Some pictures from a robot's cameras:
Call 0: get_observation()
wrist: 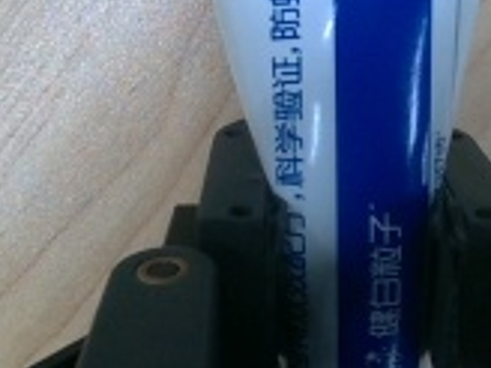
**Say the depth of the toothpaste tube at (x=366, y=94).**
Approx. 75 mm.

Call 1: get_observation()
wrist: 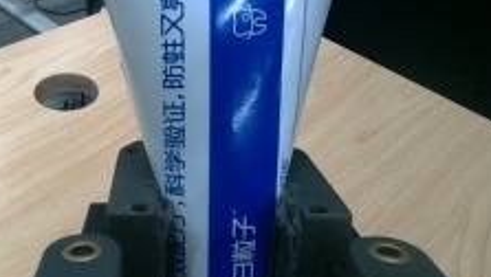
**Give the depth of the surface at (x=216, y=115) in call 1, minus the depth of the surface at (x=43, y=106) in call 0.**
-38 mm.

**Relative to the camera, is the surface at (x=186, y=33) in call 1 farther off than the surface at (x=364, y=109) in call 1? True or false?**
False.

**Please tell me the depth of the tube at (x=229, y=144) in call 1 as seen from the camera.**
Approx. 82 mm.

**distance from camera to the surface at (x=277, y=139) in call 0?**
Approx. 79 mm.

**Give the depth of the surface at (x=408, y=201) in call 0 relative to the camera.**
Approx. 79 mm.

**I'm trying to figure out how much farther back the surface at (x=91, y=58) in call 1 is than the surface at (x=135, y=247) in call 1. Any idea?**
Approx. 322 mm.

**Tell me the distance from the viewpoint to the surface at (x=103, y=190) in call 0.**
Approx. 123 mm.

